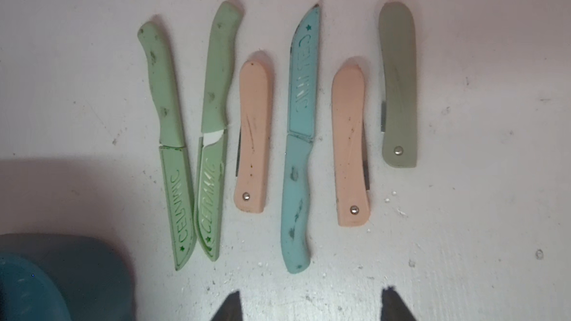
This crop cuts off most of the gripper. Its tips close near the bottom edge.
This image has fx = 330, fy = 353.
> Is the pale-blue folding fruit knife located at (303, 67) located at the right of the gripper, in this picture?
(1) No (2) Yes
1
> For this image, determine the depth of the pale-blue folding fruit knife.
(1) 46.6 centimeters (2) 11.3 centimeters (3) 94.9 centimeters (4) 22.9 centimeters
4
